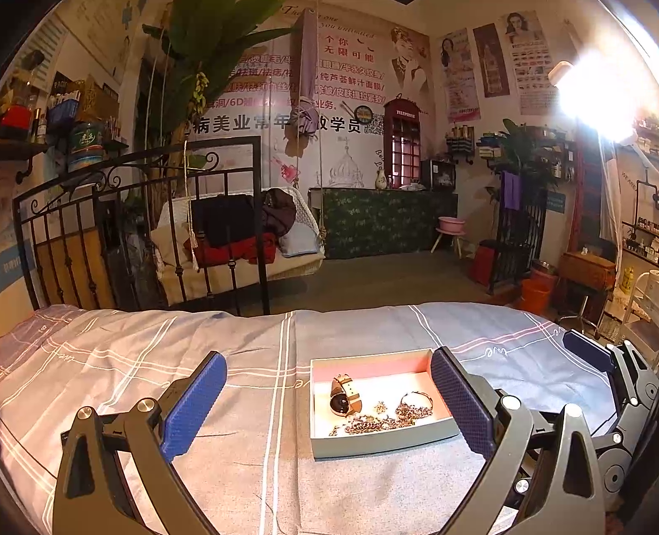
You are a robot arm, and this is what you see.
Question: Compute the depth of the spot at [282, 90] in camera coordinates. Report lengths in meters. Number only.
Answer: 2.33

Question: By how much does the camera's distance to the spot at [351, 81] exceed its distance to the spot at [454, 343], in meters? Number only.
Answer: 2.09

Question: I need to know if the spot at [407, 79] is closer than 1 m to the camera. Write 1 for yes and 0 for no.
Answer: 0

Question: What is the distance between the camera and the spot at [378, 161], in meters? Number only.
Answer: 3.02

